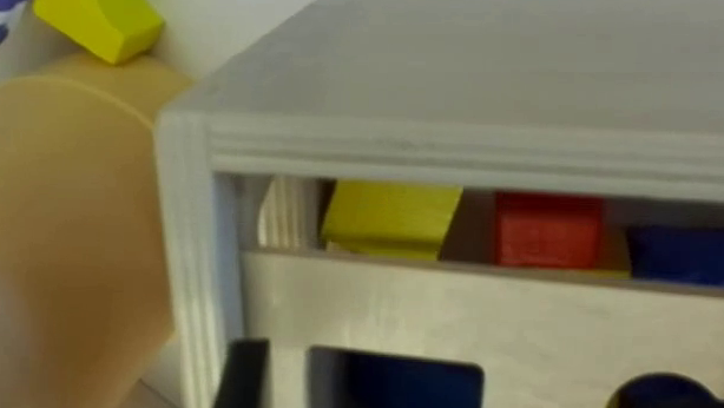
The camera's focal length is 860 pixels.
When you look at this photo, can you tell me which of the two, the surface at x=570, y=248 or the surface at x=660, y=90, is positioned farther away from the camera that took it? Return JSON.
Answer: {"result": "surface at x=570, y=248"}
Check: the surface at x=517, y=76 nearer than 30 centimetres to camera? Return JSON.
Answer: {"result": true}
If you measured from the camera, would the surface at x=37, y=80 or the surface at x=221, y=204 be closer? Return JSON.
Answer: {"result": "surface at x=221, y=204"}
